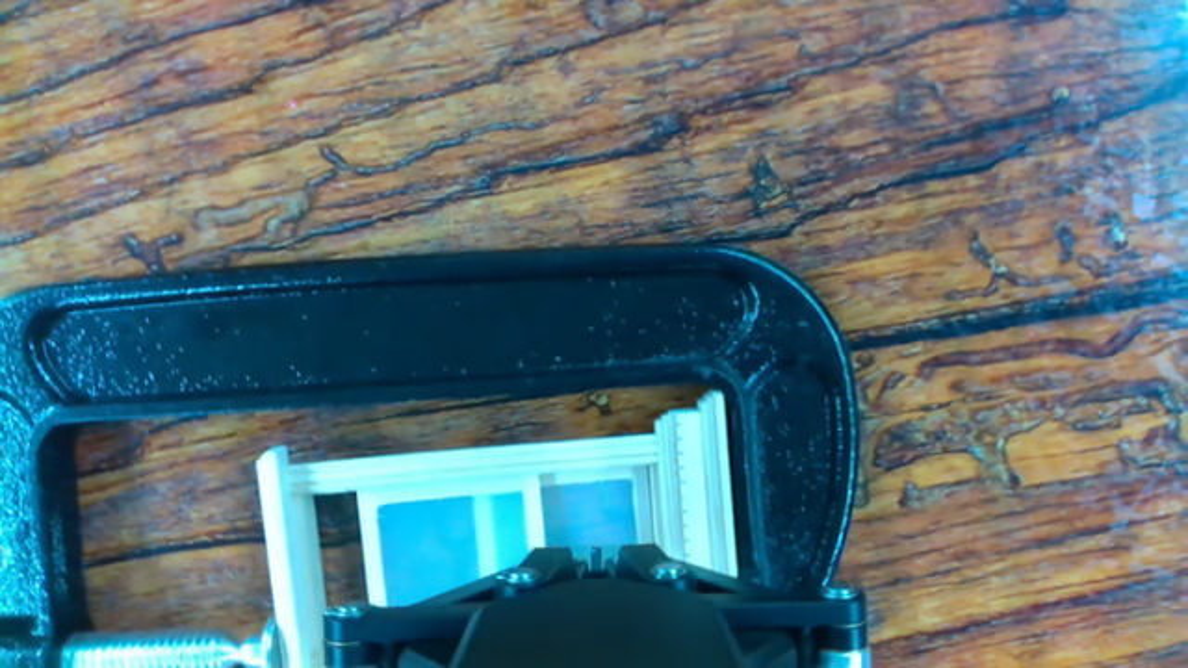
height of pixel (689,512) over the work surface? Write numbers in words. two centimetres
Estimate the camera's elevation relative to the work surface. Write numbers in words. twenty-eight centimetres
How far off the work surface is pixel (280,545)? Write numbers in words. two centimetres
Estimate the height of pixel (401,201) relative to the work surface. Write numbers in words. zero centimetres
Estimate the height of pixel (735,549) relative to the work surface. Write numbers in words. two centimetres
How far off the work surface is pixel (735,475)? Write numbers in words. two centimetres
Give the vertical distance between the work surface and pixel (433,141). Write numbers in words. zero centimetres
